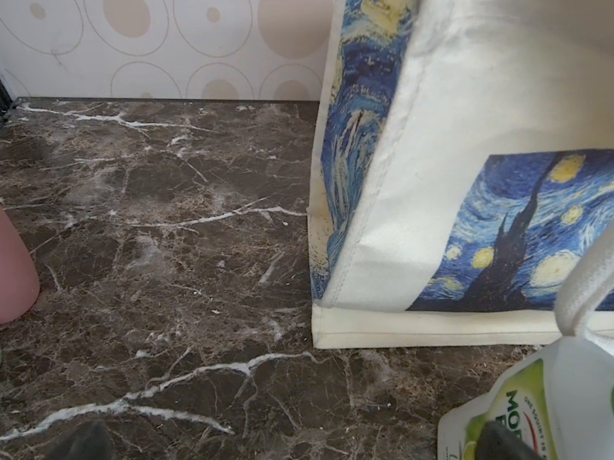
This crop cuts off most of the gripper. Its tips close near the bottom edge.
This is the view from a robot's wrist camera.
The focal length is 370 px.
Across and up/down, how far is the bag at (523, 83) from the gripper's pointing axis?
right: 8.7 centimeters and up: 7.3 centimeters
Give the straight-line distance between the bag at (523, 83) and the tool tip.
14.1 centimeters
